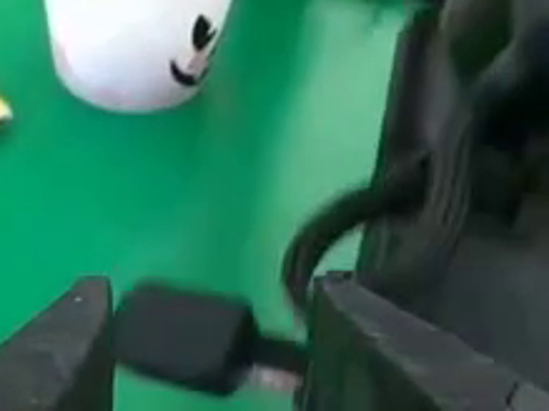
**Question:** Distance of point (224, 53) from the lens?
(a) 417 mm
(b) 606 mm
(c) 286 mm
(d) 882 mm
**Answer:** b

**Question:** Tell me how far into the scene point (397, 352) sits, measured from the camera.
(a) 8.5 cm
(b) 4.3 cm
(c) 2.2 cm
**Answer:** a

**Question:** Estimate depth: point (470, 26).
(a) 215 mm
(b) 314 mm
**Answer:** a

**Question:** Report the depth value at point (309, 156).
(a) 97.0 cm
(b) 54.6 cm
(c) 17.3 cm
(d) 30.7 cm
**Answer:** b

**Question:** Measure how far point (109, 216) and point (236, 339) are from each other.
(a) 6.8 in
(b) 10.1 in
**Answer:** b

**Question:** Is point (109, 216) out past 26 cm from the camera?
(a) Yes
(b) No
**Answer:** a

